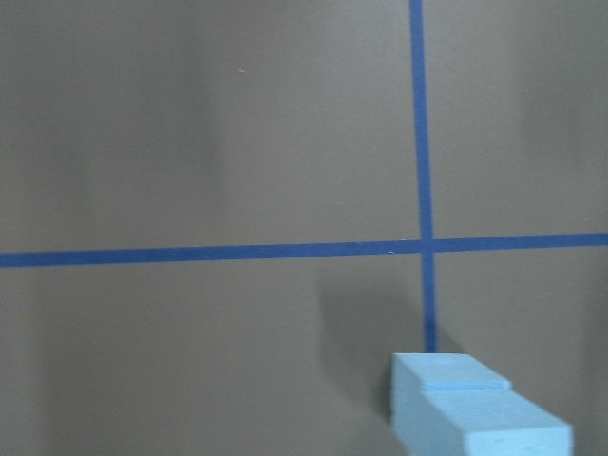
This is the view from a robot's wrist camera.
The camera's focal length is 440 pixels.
Pixel 172,251 has a depth from the camera of 31.7 cm.
Pixel 559,72 sits 34.3 cm from the camera.
Pixel 559,72 and pixel 161,290 sit about 34.5 cm from each other.
A straight line from pixel 600,93 to pixel 172,251 would be 35.4 cm long.
